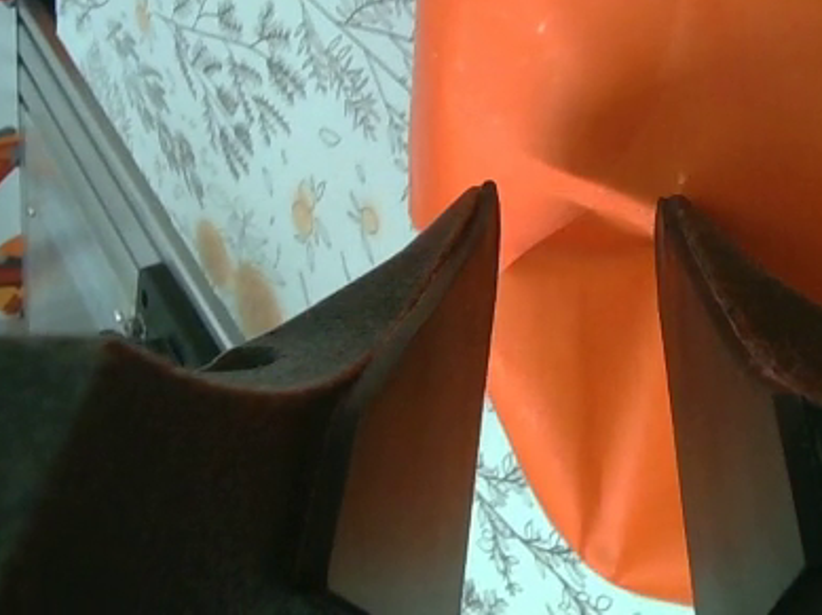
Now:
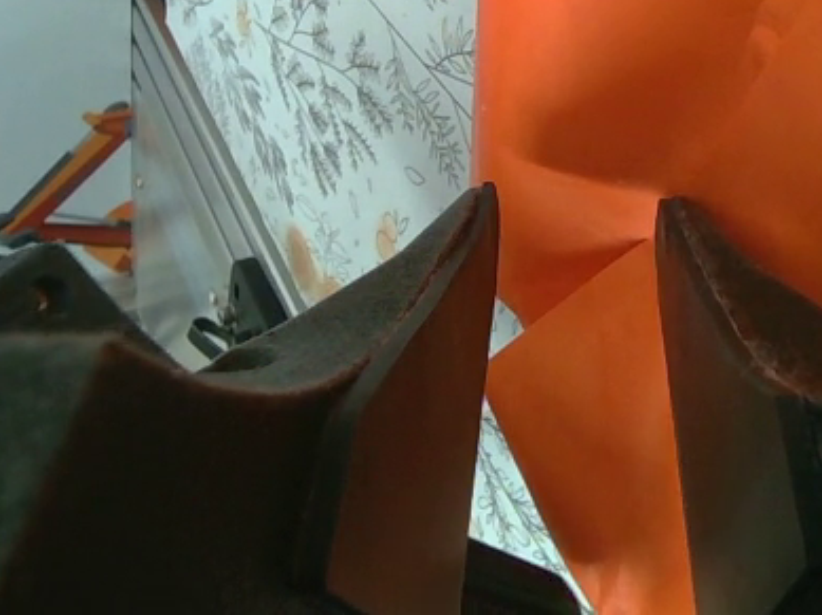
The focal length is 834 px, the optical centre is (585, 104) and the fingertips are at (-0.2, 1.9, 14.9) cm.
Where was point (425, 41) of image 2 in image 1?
out of view
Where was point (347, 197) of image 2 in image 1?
[260, 175]
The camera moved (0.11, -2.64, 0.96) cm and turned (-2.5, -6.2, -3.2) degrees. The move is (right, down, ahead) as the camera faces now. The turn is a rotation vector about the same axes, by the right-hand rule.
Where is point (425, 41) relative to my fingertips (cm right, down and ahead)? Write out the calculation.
Same point in image 1: out of view, so can't triangulate
Depth ≈ 23.3 cm
Right of the camera = (x − centre x) × depth ÷ focal length = (425 − 585) × 23.3 ÷ 834 = -4.5 cm
Down from the camera = (y − centre y) × depth ÷ focal length = (41 − 104) × 23.3 ÷ 834 = -1.8 cm
Offset = (right, down, depth) − fingertips = (-4.5, -1.8, 23.3) − (-0.2, 1.9, 14.9) = (-4.3, -3.7, 8.4) cm
Is that point where the fingertips would close? no
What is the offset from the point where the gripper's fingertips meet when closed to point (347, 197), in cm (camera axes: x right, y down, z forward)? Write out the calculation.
Same point in image 1: (260, 175)
Lens distortion: small
With the camera's turn undone = (260, 175) rotated by (2.5, 6.2, 3.2) degrees = (358, 122)
Disparity in y = 122 − 197 = -75 px
Pixels from centre = 122 − 104 = 18 px
Depth = (focal length × move down − pixels from centre × move ahead) ÷ disparity = (834 × (-2.64) − 18 × 0.96) ÷ (-75) = (-2201.76 − 17.28) ÷ (-75) = -2219.04 ÷ (-75) = 29.6 cm
Right of the camera = (x − centre x) × depth ÷ focal length = (347 − 585) × 29.6 ÷ 834 = -8.4 cm
Down from the camera = (y − centre y) × depth ÷ focal length = (197 − 104) × 29.6 ÷ 834 = 3.3 cm
Offset = (right, down, depth) − fingertips = (-8.4, 3.3, 29.6) − (-0.2, 1.9, 14.9) = (-8.2, 1.4, 14.7) cm
Is that point where the fingertips would close? no
